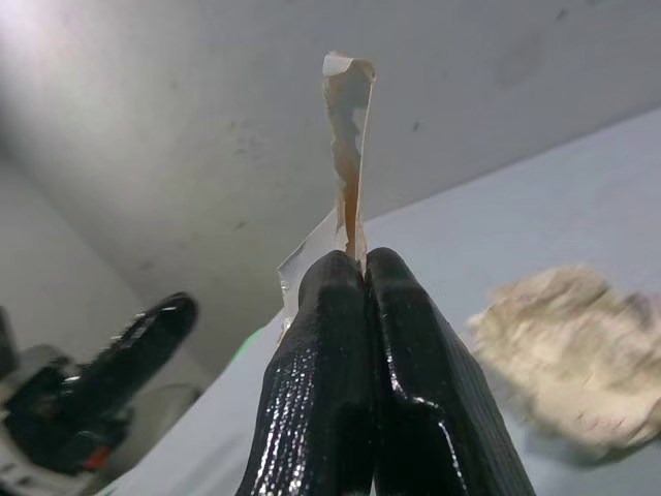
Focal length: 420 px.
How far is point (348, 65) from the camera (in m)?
0.105
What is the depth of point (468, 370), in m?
0.063
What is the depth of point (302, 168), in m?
0.912
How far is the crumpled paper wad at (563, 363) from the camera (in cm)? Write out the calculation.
Real span ≈ 11.8 cm
Opposite edges: (563, 266), (563, 463)
Span in the image = 463 − 266 = 197 px
Depth = focal length × real span ÷ span in the image = 420 × 11.8 ÷ 197 = 25.2 cm
